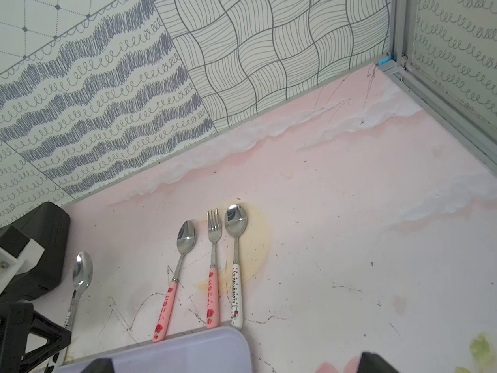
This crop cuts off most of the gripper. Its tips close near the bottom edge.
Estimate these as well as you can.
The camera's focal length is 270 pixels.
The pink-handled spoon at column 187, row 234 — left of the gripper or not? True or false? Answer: True
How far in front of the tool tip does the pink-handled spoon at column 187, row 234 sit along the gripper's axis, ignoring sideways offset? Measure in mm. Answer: About 306 mm
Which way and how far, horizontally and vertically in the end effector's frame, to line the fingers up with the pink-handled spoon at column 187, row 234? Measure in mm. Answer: 76 mm to the left / 122 mm down
